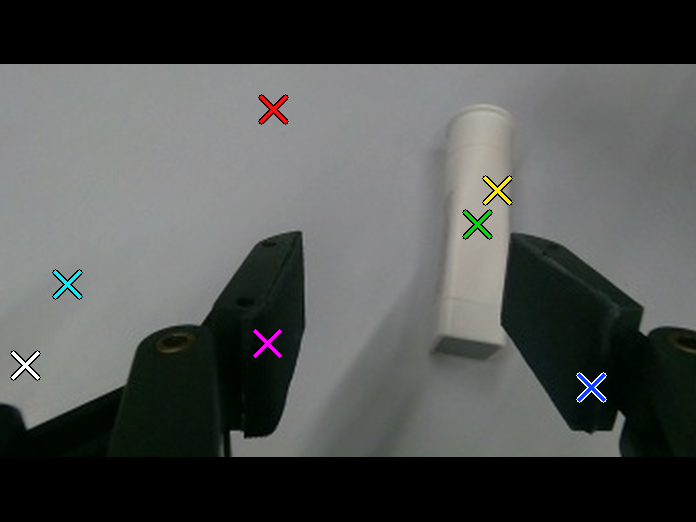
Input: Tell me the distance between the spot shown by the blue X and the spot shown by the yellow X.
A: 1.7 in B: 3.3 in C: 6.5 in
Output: B
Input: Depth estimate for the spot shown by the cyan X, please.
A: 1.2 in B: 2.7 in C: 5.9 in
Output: C
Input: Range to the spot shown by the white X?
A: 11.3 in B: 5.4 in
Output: B
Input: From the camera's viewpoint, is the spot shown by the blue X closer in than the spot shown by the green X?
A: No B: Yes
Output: B
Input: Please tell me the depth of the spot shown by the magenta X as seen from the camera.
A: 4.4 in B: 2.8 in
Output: B
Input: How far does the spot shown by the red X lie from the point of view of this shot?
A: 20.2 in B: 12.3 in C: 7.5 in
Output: C
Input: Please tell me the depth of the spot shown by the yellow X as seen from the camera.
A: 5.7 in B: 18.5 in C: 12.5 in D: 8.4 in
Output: A
